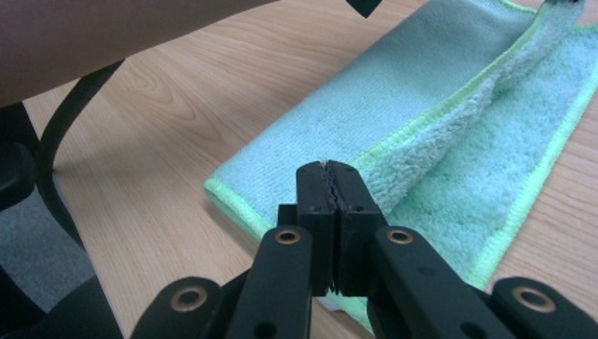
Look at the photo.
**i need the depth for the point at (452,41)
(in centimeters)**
21.6 cm

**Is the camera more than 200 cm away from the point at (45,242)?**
no

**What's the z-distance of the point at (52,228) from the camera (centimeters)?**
110.3 cm

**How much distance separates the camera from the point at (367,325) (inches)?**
3.6 in

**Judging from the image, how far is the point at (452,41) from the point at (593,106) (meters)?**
0.091 m

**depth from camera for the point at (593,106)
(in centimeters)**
16.4 cm

